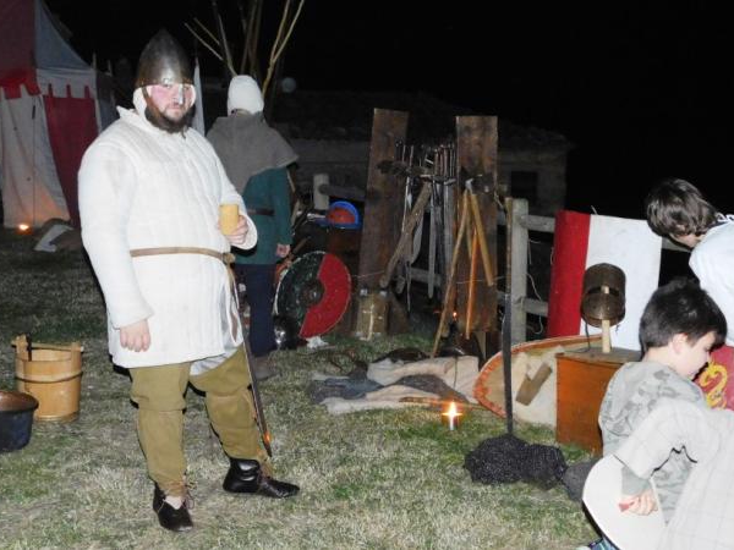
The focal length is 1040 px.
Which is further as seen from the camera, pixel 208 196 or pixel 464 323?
pixel 464 323

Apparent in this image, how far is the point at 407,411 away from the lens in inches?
238

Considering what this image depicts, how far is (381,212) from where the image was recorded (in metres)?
7.74

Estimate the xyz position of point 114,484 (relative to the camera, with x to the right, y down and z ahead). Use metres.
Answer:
(-1.20, 1.00, 4.93)

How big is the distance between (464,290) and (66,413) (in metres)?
2.63

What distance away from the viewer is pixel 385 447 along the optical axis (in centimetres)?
548

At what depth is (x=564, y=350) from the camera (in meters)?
5.75

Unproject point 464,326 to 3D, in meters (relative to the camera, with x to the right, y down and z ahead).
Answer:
(0.64, 0.34, 6.87)

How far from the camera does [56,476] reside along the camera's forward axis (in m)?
5.08

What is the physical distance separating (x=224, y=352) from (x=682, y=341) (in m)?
1.87

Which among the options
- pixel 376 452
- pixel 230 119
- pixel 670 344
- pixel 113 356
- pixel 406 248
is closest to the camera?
pixel 670 344

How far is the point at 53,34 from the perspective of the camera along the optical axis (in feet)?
47.2

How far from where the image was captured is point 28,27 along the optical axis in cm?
1420

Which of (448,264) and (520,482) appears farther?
(448,264)

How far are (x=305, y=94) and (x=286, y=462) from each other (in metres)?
21.1

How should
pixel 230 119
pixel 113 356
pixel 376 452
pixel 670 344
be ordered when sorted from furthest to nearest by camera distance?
pixel 230 119 > pixel 376 452 > pixel 113 356 > pixel 670 344

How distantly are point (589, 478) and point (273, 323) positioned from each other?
13.5 ft

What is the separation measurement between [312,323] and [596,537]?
11.8ft

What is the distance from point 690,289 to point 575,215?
8.41ft

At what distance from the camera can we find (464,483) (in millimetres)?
5008

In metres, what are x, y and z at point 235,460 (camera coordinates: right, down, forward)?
(-0.61, 0.85, 4.78)

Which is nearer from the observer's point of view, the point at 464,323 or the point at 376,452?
the point at 376,452

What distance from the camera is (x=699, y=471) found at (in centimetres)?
298
